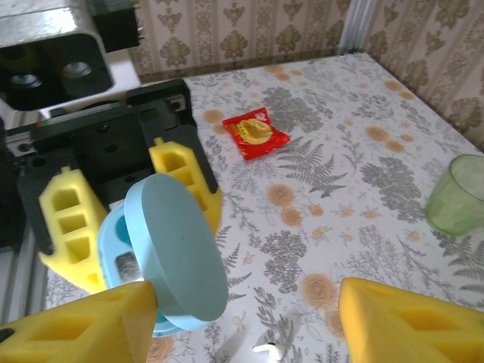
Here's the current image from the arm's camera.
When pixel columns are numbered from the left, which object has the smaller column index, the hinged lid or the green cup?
the hinged lid
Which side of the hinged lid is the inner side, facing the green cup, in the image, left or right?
right
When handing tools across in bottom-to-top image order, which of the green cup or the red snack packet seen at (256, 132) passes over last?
the red snack packet
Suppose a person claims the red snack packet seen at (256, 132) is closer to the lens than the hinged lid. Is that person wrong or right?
wrong
